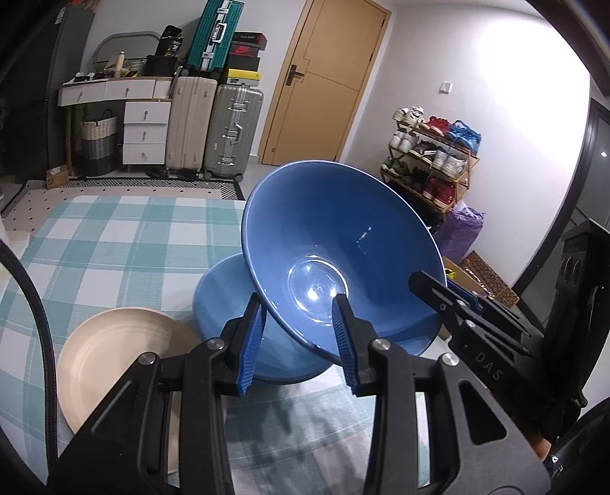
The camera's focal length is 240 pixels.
- Estimate how far the spot at <390, 123> lies from the spot at <378, 158> in the physical scene. In cm, please. Digits only.
= 46
- Which sits further from the lens, the spot at <411, 318> or the spot at <390, 123>?
= spot at <390, 123>
- The spot at <295, 247> — depth? In cm, please. Digits only.
= 20
- Tell which is farther away: the spot at <284, 385> or the spot at <128, 106>.
= spot at <128, 106>
- Report the depth value at the spot at <180, 162>. In cm, please. Digits only.
= 176
- Depth to the spot at <378, 158>, please. In cm, please. Digits only.
= 257
